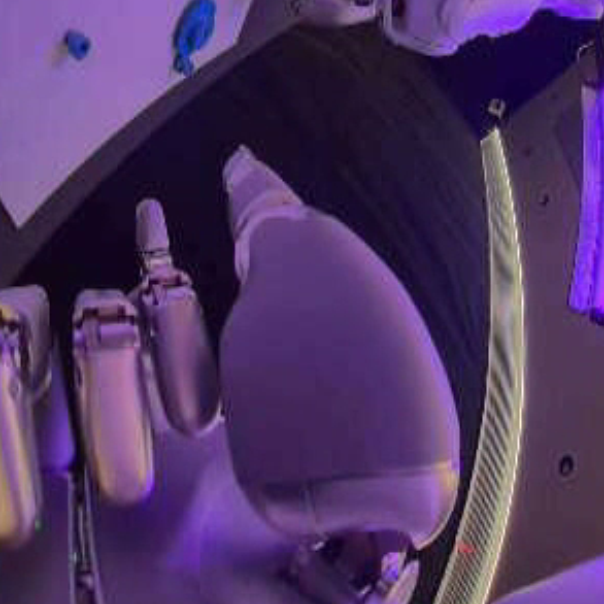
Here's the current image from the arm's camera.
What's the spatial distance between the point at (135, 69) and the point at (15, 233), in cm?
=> Roughly 17.6 cm in a straight line.
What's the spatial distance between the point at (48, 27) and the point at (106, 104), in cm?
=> Roughly 10.7 cm in a straight line.
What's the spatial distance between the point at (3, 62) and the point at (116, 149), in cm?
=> Roughly 20.4 cm in a straight line.
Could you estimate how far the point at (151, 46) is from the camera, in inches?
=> Looks like 7.3 in.
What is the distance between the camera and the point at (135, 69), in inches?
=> 7.3 in, roughly.
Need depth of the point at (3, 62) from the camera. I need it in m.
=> Close to 0.062 m.
